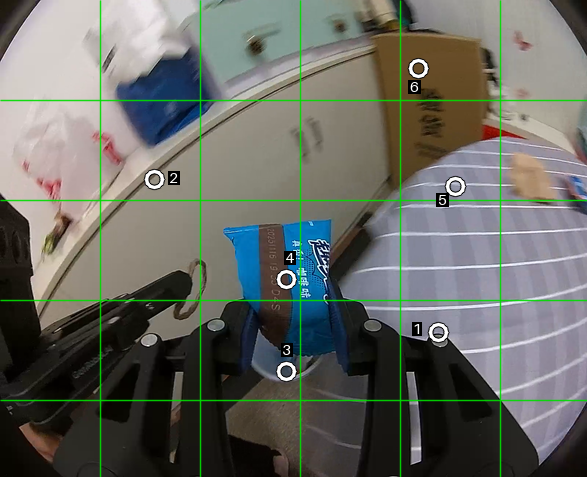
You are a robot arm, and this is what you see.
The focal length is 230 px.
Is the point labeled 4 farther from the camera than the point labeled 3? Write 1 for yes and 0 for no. 0
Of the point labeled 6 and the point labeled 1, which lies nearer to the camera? The point labeled 1
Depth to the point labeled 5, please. Approx. 194 mm
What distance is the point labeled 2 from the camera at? Approx. 396 mm
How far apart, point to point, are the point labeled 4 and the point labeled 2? Approx. 420 mm
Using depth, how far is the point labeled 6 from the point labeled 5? Approx. 755 mm
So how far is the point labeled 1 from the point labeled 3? Approx. 764 mm
